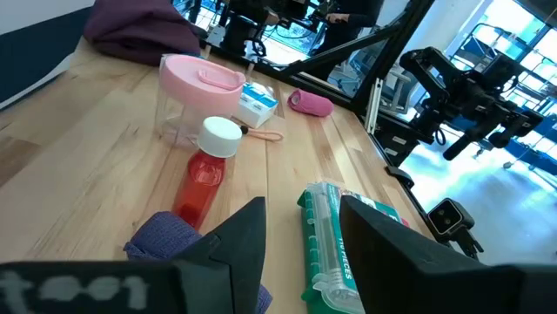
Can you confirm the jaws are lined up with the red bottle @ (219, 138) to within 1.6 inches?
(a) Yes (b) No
(b)
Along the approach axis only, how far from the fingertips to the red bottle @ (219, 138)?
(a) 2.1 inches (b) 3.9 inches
(b)
